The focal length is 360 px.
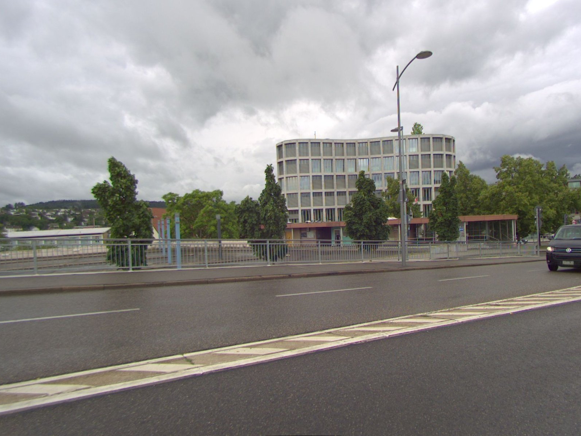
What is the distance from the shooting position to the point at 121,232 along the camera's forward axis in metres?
12.7

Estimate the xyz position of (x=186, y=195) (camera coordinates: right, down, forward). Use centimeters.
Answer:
(-1530, -313, 5339)

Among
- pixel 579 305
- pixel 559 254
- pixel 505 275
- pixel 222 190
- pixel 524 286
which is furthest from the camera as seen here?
pixel 222 190

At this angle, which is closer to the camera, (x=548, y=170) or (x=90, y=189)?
(x=90, y=189)

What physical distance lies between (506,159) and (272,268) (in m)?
43.4

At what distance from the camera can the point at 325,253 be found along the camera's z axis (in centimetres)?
1578

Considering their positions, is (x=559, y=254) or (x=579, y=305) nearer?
(x=579, y=305)

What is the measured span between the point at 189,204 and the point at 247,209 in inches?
1703

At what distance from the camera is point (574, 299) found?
6960 millimetres

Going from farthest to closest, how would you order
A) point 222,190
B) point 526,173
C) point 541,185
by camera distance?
point 222,190, point 541,185, point 526,173

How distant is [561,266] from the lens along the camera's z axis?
14857mm

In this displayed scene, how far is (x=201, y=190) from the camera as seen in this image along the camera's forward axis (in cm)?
5384

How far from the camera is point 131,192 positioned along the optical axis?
12641 mm

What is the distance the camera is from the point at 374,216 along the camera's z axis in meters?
17.7

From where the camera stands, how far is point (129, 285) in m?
9.68

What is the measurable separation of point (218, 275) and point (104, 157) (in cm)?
574

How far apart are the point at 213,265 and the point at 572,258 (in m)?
14.1

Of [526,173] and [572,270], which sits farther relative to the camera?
[526,173]

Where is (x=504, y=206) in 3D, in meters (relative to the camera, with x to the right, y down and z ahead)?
(26.53, -1.35, 43.17)

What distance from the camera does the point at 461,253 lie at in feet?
68.7

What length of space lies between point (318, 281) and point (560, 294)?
578 centimetres

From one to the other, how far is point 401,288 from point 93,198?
10.1 m

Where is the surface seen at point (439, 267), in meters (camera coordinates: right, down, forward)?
(6.09, 1.96, 14.33)
